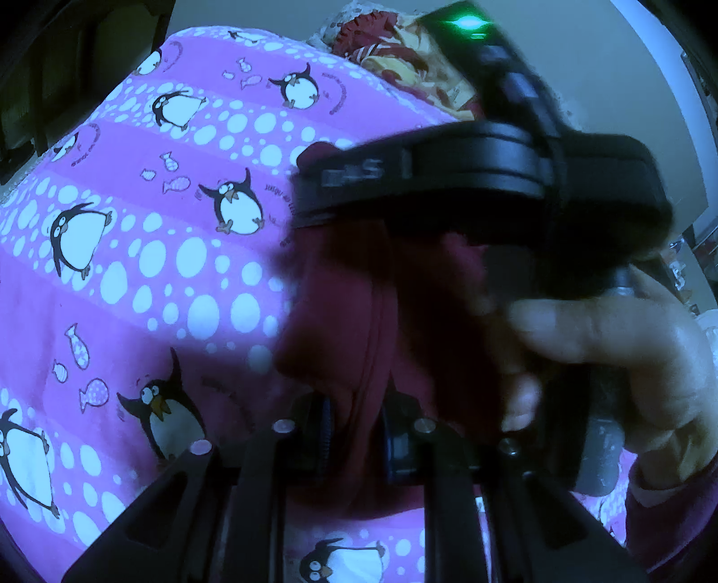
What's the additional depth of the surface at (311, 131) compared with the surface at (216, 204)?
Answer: 1.7 inches
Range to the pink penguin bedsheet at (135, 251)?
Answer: 4.7 inches
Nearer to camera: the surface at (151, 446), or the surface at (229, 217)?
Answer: the surface at (151, 446)
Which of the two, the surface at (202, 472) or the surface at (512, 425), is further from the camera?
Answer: the surface at (512, 425)
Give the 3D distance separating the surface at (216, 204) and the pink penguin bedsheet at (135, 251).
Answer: 2.4 inches
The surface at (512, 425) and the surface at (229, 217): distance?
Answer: 7.4 inches
